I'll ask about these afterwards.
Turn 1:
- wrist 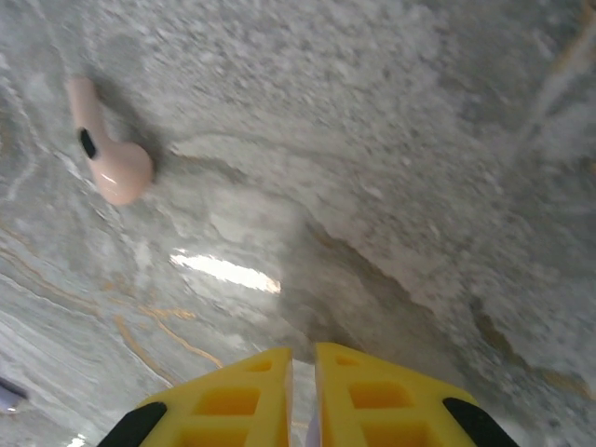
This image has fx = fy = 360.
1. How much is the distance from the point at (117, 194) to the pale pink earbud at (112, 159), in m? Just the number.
0.009
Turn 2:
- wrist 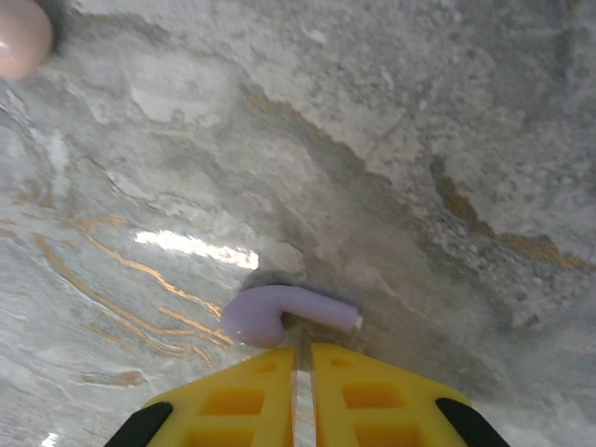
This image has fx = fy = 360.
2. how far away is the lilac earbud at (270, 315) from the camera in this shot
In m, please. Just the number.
0.088
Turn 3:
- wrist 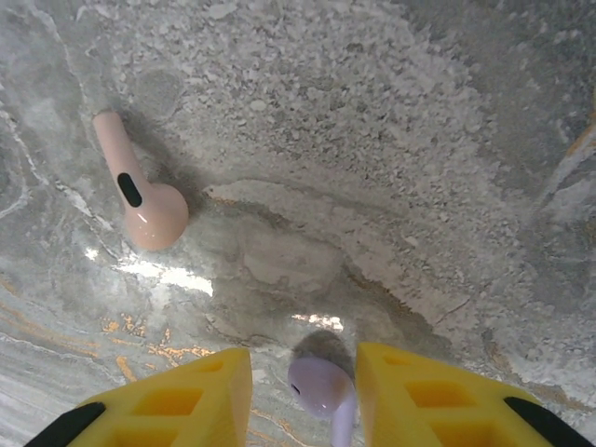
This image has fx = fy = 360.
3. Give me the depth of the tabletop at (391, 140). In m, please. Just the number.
0.082
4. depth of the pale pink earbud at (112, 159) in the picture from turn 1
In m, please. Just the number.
0.083
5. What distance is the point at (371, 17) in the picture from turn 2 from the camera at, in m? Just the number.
0.065
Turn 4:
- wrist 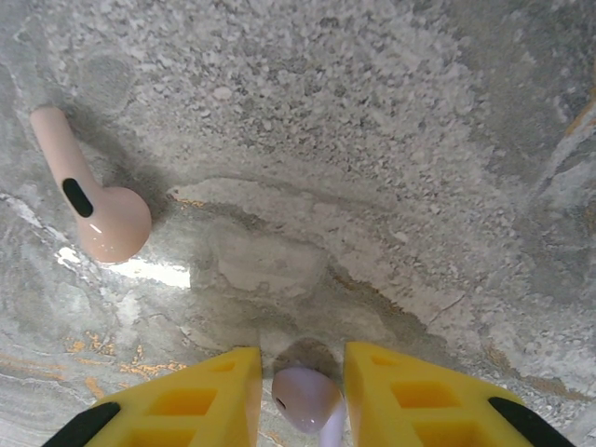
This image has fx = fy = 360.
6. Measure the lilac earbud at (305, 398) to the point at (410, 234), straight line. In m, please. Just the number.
0.047
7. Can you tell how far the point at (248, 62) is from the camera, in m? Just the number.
0.070
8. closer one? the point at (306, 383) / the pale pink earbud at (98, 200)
pale pink earbud at (98, 200)
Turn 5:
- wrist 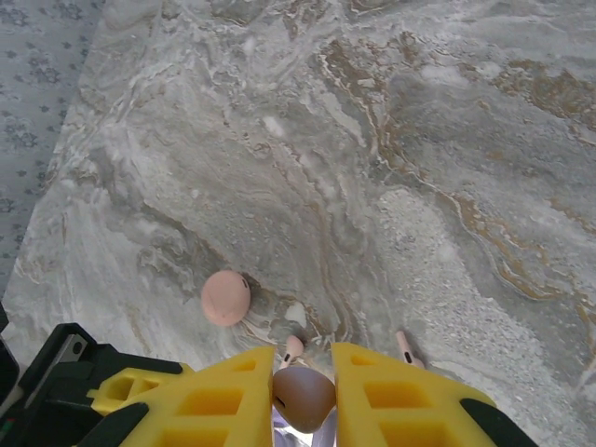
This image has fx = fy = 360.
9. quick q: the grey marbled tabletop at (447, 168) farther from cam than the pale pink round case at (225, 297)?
nope
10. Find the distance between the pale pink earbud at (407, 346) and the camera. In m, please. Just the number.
0.243
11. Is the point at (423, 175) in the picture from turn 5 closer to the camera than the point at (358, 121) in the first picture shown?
nope
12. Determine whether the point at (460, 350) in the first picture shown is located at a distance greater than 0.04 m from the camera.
yep
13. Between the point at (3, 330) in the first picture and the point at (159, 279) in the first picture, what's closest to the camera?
point at (159, 279) in the first picture
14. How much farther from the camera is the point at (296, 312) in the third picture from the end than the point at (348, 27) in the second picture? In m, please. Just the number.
0.032
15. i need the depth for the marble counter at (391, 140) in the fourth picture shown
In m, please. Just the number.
0.074
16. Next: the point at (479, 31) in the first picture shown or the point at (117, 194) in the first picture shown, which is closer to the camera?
point at (479, 31) in the first picture shown
